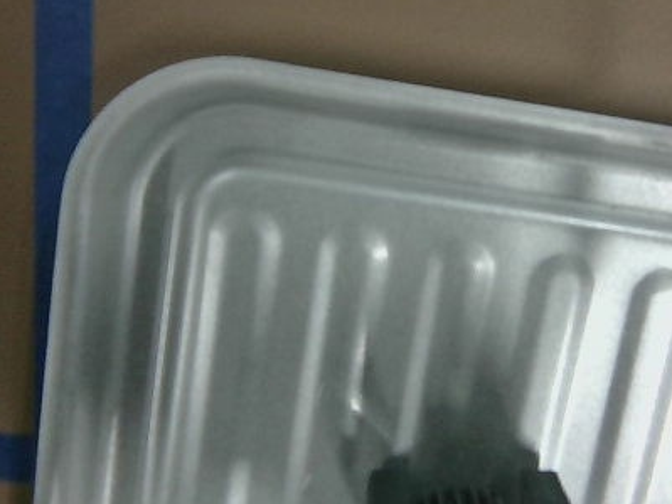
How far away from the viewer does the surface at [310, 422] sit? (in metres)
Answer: Approx. 0.153 m
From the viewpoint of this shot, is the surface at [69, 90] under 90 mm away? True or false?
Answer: False
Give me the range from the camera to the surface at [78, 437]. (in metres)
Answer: Approx. 0.150 m
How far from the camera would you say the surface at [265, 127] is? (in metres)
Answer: Approx. 0.140 m
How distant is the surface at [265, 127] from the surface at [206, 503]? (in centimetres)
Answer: Approx. 7.4 cm
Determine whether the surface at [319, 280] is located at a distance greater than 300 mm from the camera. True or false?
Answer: False
